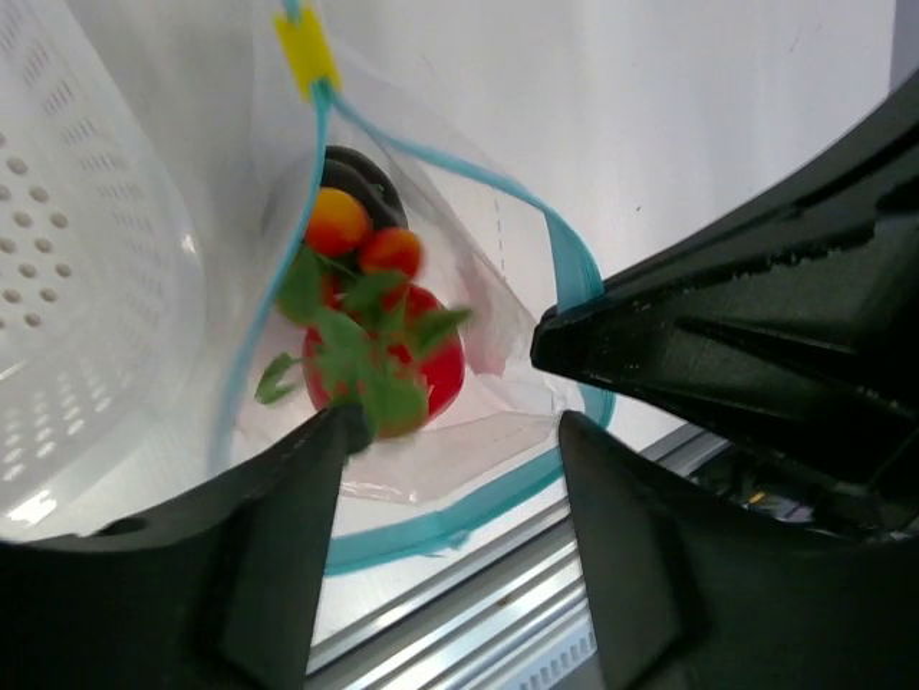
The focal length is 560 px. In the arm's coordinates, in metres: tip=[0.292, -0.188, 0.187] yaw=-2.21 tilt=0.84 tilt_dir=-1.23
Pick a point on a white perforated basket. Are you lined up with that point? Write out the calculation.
White perforated basket: pixel (101, 266)
Spot straight below the gripper: (284, 331)
Error right in the picture: about -0.078 m
Error up in the picture: about 0.034 m
Picture right, in the arm's axes = (cos(yaw), sin(yaw)) = (cos(-2.21), sin(-2.21)) = (-0.597, -0.803)
Picture up, in the arm's axes = (-sin(yaw), cos(yaw)) = (0.803, -0.597)
Move = error right * picture right + error up * picture up = -0.078 * (-0.597, -0.803) + 0.034 * (0.803, -0.597) = (0.074, 0.042) m
Target = tip + move = (0.292, -0.188) + (0.074, 0.042) = (0.366, -0.146) m
Length of the move = sqrt(0.074^2 + 0.042^2) = 0.085 m
Lined up (within 0.02 m)? 0.085 >= 0.02, so no
